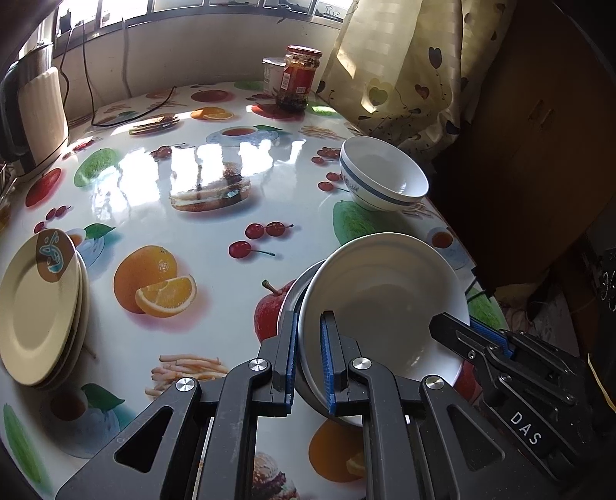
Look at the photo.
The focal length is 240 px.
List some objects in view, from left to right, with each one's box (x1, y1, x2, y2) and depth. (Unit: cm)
white plastic container: [263, 57, 286, 97], 36.2 cm
glass jar with red lid: [276, 45, 323, 112], 31.0 cm

